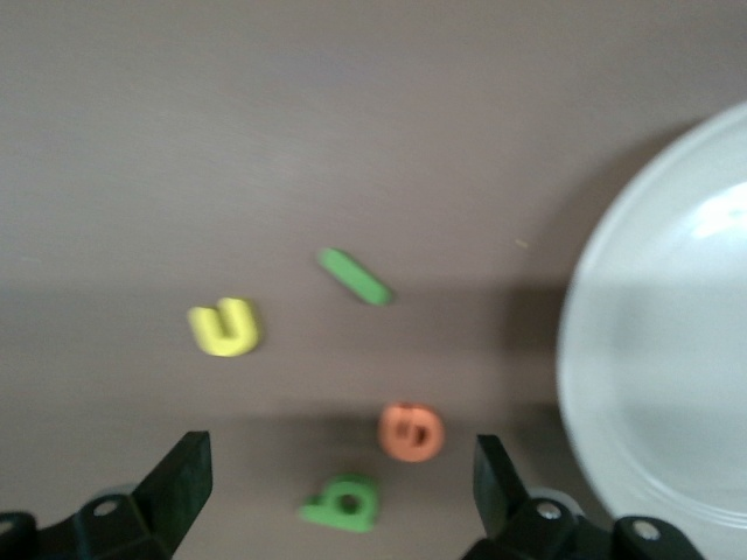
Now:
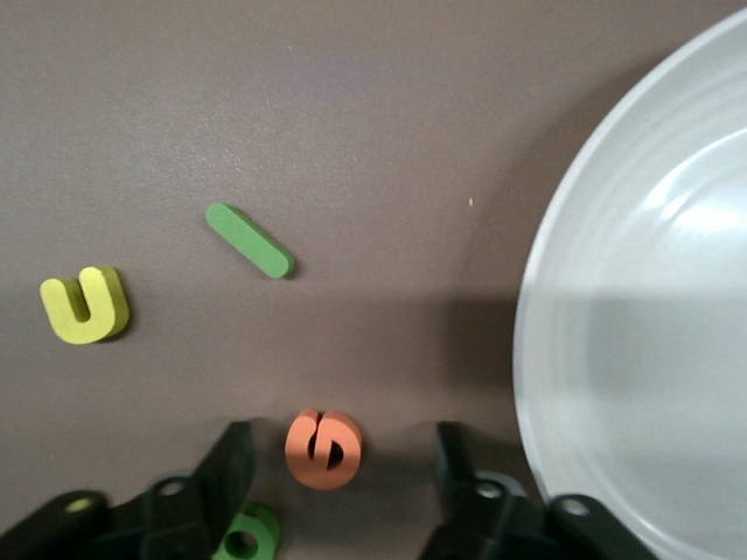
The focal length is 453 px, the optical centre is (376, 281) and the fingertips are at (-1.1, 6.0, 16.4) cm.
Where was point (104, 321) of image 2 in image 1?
[242, 339]
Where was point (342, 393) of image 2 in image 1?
[423, 389]
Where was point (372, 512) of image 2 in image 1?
[451, 476]
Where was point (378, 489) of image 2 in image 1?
[454, 459]
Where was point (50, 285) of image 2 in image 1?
[197, 311]
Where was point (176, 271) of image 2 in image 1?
[297, 300]
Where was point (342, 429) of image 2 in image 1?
[423, 416]
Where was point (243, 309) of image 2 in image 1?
[349, 328]
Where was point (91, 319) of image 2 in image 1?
[232, 337]
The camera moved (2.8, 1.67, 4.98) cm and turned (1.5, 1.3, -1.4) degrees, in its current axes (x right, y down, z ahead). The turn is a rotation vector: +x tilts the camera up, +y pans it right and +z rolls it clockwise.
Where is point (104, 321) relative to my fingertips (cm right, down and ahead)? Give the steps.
In image 1: (242, 339)
Lens distortion: small
Corrected for the turn = (242, 339) rotated by (-1.5, -1.3, 1.4) degrees = (229, 348)
Shift in x = 229 - 104 = 125 px
Pixels from centre = 229 - 376 = -147 px
Depth = (focal length · move right - pixels from centre · move ahead) / shift = (453 · 2.8 - (-147) · 4.98) / 125 = (1268.4 - (-732.06)) / 125 = 2000.46 / 125 = 16.0 cm
Right of the camera = (x - centre x) · depth / focal length = (104 - 376) · 16.0 / 453 = -9.6 cm
Down from the camera = (y - centre y) · depth / focal length = (321 - 281) · 16.0 / 453 = 1.4 cm
Offset = (right, down, depth) - fingertips = (-9.6, 1.4, 16.0) - (-1.1, 6.0, 16.4) = (-8.5, -4.6, -0.4) cm
Between the fingers? no
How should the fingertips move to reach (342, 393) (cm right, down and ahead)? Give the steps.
In image 1: (423, 389)
Lens distortion: small
Corrected for the turn = (423, 389) rotated by (-1.5, -1.3, 1.4) degrees = (410, 402)
Shift in x = 410 - 342 = 68 px
Pixels from centre = 410 - 376 = 34 px
Depth = (focal length · move right - pixels from centre · move ahead) / shift = (453 · 2.8 - 34 · 4.98) / 68 = (1268.4 - 169.32) / 68 = 1099.08 / 68 = 16.2 cm
Right of the camera = (x - centre x) · depth / focal length = (342 - 376) · 16.2 / 453 = -1.2 cm
Down from the camera = (y - centre y) · depth / focal length = (393 - 281) · 16.2 / 453 = 4.0 cm
Offset = (right, down, depth) - fingertips = (-1.2, 4.0, 16.2) - (-1.1, 6.0, 16.4) = (-0.1, -2.0, -0.2) cm
Between the fingers? no
